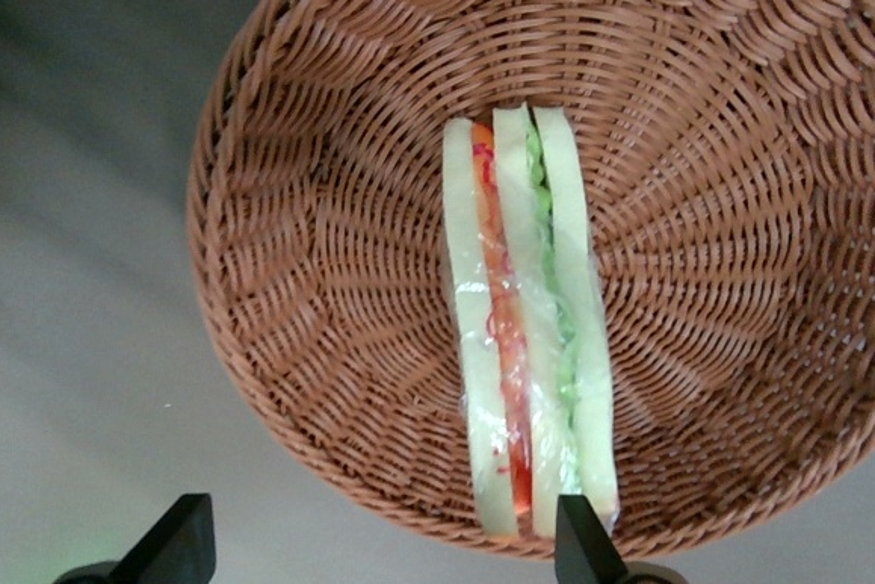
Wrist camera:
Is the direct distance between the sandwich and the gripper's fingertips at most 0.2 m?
yes

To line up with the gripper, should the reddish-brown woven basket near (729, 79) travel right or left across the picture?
left

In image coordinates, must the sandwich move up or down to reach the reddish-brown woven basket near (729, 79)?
up

